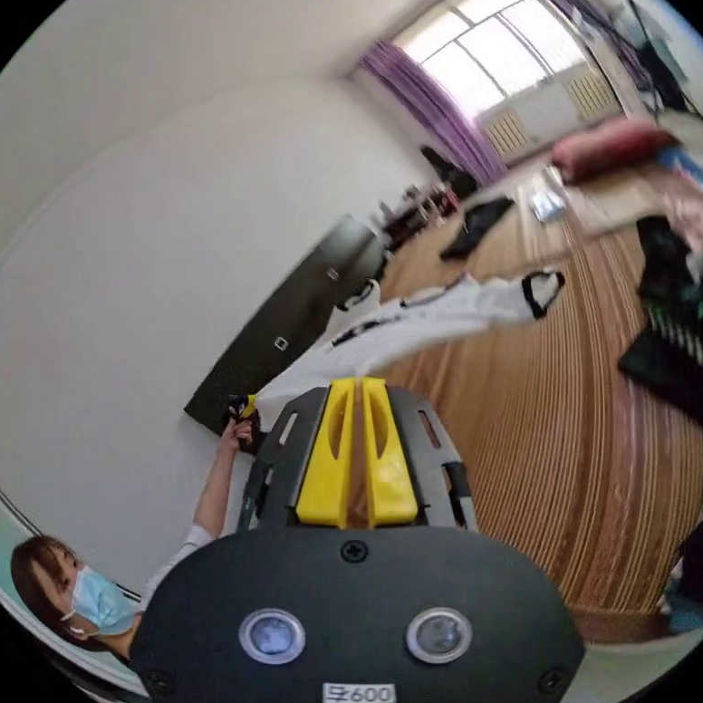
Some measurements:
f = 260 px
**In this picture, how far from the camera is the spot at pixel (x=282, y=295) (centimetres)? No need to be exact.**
277cm.

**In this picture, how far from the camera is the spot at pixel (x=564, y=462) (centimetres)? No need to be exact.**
56cm.

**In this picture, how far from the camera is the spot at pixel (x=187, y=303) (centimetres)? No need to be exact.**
228cm.

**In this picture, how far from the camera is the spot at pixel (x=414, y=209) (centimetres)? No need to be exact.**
342cm.

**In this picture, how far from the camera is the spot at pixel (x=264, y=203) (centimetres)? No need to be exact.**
281cm.

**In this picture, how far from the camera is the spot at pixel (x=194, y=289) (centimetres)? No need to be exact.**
232cm.

